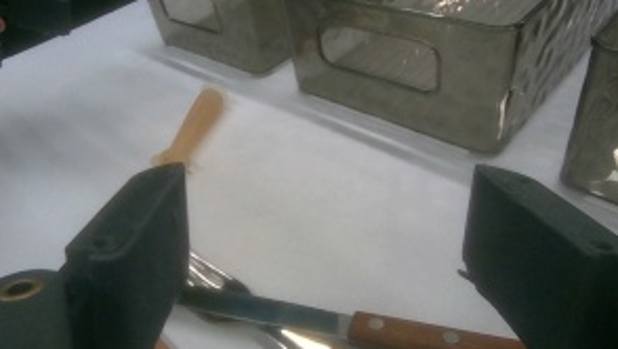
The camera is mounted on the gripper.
Comparing the knife handle at (429, 337) and point (452, 289), the more distant object is point (452, 289).
Comparing point (198, 297) and point (289, 226), the more distant object is point (289, 226).
Comparing point (160, 286) and point (381, 133), the more distant object is point (381, 133).
By my estimate, point (499, 66) is 0.21 m from the camera.
The distance from the camera to point (215, 228) comes out to 0.24 m.
Point (198, 297) and the knife handle at (429, 337) sit about 0.10 m from each other.
